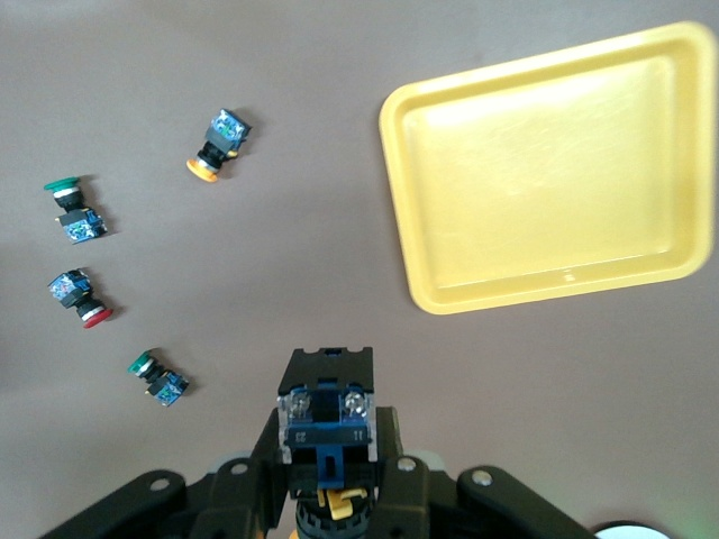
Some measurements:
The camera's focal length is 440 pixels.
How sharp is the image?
It is slightly soft and grainy, but the objects are still easy to make out.

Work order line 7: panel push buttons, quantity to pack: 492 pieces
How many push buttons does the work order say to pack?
The work order says to pack 492 pieces.

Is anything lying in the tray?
No, the tray is empty.

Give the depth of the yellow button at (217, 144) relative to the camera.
The depth is 49.1 cm.

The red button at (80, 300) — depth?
About 57.2 cm from the camera.

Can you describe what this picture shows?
A black and blue gripper reaches over a grey surface on which four small parts with coloured round caps lie to the left of an empty yellow tray.

